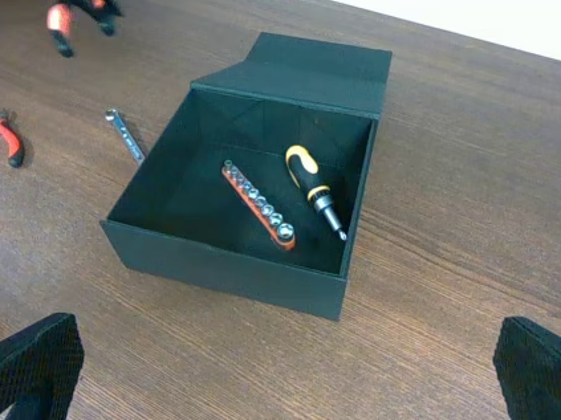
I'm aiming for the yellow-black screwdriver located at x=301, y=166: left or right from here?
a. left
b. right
b.
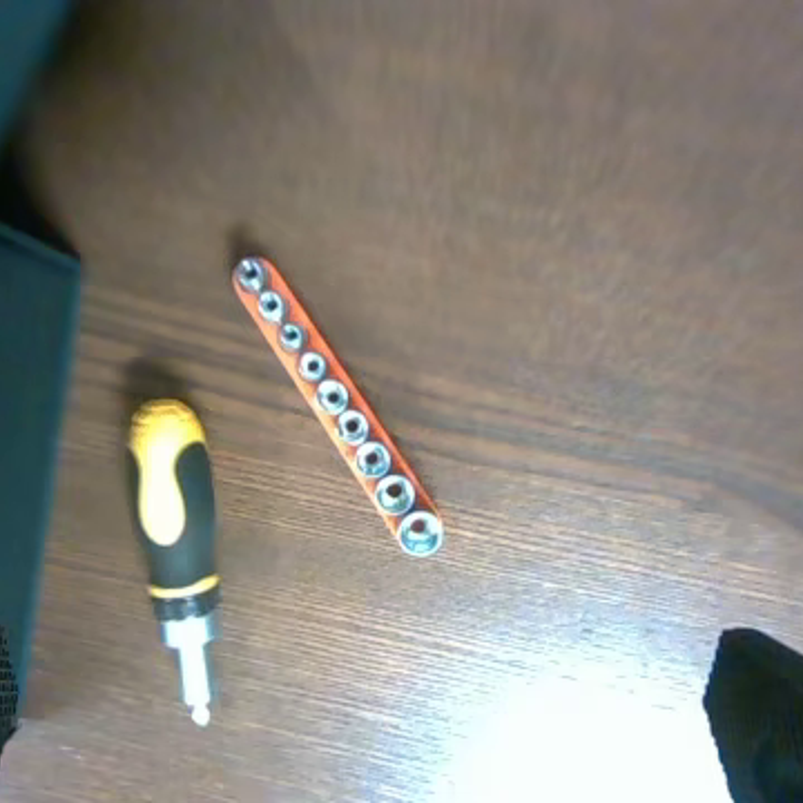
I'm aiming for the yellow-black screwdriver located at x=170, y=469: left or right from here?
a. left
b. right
a.
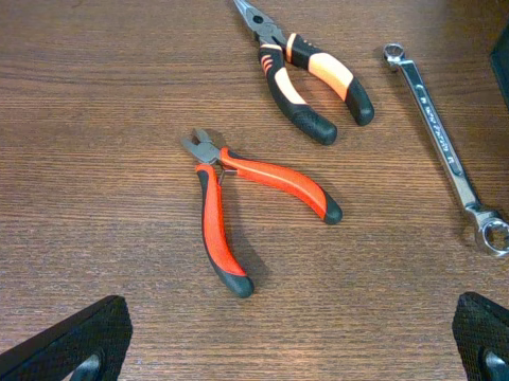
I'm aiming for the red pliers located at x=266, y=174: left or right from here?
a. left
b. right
a.
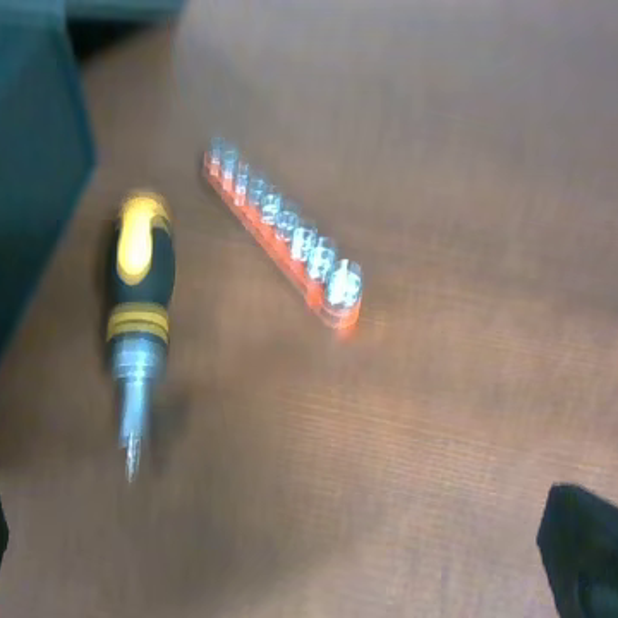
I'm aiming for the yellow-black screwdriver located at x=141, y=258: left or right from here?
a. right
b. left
b.
